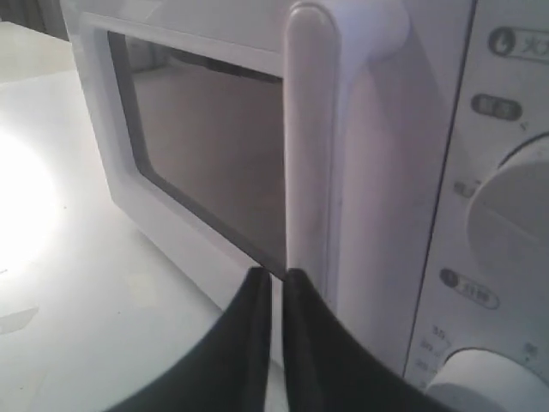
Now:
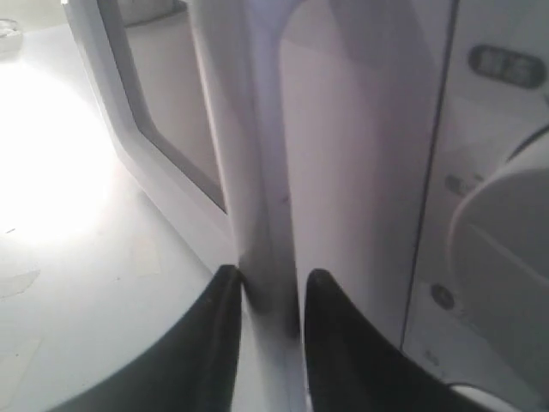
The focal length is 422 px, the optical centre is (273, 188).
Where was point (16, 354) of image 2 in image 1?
[23, 388]
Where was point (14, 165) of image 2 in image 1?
out of view
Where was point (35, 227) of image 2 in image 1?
[28, 266]
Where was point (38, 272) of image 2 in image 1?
[36, 309]
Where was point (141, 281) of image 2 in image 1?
[142, 313]
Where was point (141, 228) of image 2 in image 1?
[136, 265]
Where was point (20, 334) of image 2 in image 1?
[24, 368]
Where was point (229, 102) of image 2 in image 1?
[308, 131]
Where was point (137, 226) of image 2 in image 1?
[132, 262]
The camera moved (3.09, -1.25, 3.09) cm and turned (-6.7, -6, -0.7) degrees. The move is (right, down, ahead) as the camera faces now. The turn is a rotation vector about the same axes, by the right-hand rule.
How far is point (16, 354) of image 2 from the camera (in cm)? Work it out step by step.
Same point in image 1: (23, 388)
Lens distortion: small
Without the rotation = (23, 388) rotated by (6.7, 6, 0.7) degrees = (87, 319)
Shift in x = 87 - 16 = 71 px
Pixels from centre = 87 - 273 = -186 px
Depth = (focal length * move right - pixels from centre * move ahead) / shift = (422 * 3.09 - (-186) * 3.09) / 71 = (1303.98 - (-574.74)) / 71 = 1878.72 / 71 = 26.5 cm
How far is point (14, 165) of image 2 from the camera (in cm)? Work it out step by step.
Same point in image 1: out of view, so can't triangulate
Estimated depth ≈ 44.7 cm
